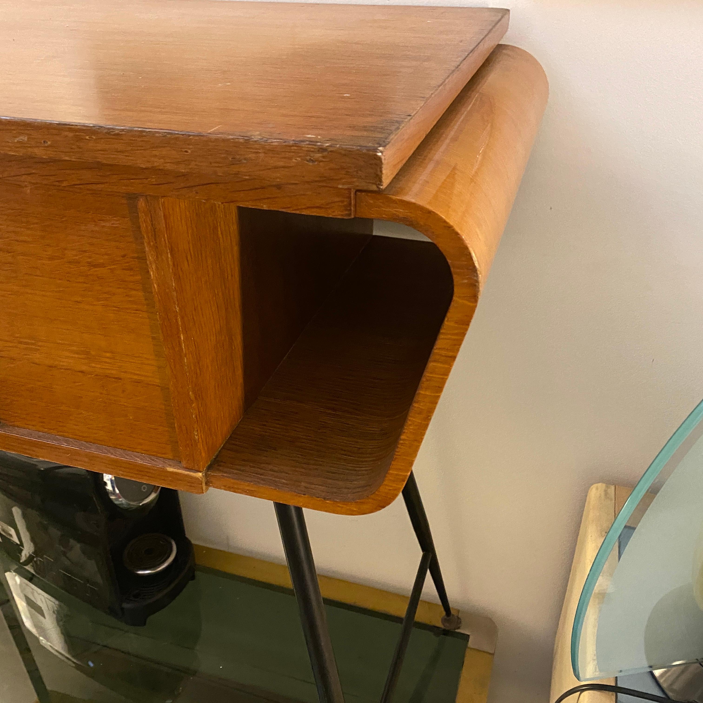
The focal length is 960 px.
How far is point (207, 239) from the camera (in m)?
0.714
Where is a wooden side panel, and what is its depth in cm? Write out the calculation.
Position in the image: (197, 317)
Endpoints: (187, 201), (208, 462)
Span in pixels = √((208 − 187)² + (462 − 201)²) = 262 px
Physical span ≈ 20.0 cm
Depth = focal length × physical span / span in pixels = 960 × 20.0 / 262 = 73.3 cm
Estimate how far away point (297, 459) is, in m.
0.796
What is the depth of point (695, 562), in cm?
85.4
